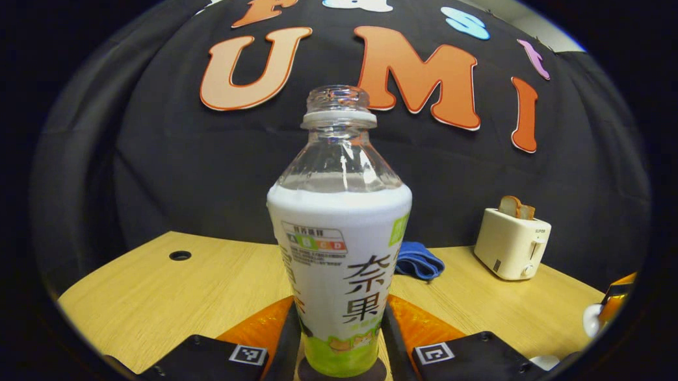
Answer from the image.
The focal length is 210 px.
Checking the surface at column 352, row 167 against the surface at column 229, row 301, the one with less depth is the surface at column 352, row 167.
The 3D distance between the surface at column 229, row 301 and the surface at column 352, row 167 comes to 30.8 centimetres.
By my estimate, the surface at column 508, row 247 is 32.4 centimetres from the camera.
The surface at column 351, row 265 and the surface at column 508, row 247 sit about 45.7 centimetres from each other.
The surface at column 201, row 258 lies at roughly 34.7 centimetres from the camera.
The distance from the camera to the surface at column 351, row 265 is 7.1 centimetres.
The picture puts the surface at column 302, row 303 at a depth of 8.9 centimetres.
